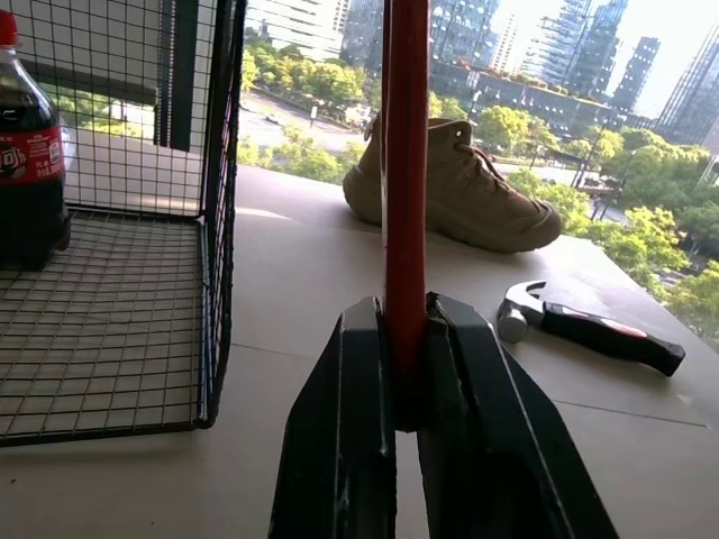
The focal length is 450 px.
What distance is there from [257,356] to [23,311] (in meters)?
0.140

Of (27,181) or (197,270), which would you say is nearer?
(27,181)

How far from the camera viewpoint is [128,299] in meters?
0.289

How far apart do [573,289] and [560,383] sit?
202 millimetres

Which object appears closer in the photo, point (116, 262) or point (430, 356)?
point (430, 356)

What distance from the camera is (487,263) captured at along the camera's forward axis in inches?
19.61

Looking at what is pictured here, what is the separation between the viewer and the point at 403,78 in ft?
0.249

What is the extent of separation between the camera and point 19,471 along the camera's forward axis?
176 mm

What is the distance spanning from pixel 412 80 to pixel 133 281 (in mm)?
290

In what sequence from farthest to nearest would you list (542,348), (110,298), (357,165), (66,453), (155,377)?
1. (357,165)
2. (542,348)
3. (110,298)
4. (155,377)
5. (66,453)

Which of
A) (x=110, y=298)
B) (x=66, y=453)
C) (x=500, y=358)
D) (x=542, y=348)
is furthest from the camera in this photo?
(x=542, y=348)

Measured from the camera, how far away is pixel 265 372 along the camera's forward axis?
258mm

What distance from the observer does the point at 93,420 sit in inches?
7.96

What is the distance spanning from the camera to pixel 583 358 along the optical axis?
36.4cm

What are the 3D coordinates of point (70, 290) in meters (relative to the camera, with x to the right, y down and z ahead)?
(-0.186, 0.015, 0.284)

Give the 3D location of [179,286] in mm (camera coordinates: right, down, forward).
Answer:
(-127, 14, 316)

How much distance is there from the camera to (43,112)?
0.855 ft

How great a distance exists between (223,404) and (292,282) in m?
0.144

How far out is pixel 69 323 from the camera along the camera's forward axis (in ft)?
0.844

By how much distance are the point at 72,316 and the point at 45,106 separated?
5.06 inches

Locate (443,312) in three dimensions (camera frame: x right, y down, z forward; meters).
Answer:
(0.016, 0.008, 0.080)

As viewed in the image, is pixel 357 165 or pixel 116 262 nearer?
pixel 116 262
